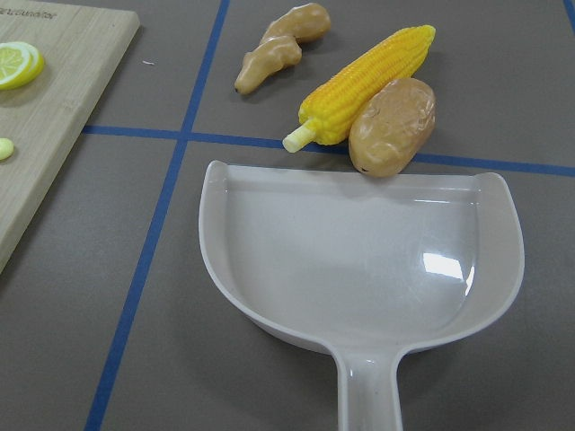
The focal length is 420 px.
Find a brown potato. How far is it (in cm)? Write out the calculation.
Pixel: (393, 125)
Edge pixels: (358, 170), (426, 84)
Apparent span = √((426 − 358)² + (170 − 84)²) = 110 px
Physical span ≈ 8.8 cm
Depth = focal length × physical span ÷ apparent span = 420 × 8.8 ÷ 110 = 33.6 cm
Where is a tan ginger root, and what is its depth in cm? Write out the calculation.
Pixel: (306, 22)
Edge pixels: (264, 34), (296, 63)
Apparent span = √((296 − 264)² + (63 − 34)²) = 43 px
Physical span ≈ 4.4 cm
Depth = focal length × physical span ÷ apparent span = 420 × 4.4 ÷ 43 = 43.0 cm
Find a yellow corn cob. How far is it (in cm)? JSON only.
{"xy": [328, 112], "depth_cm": 33.8}
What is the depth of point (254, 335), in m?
0.293
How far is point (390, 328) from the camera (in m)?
0.293
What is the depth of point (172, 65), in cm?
43.0
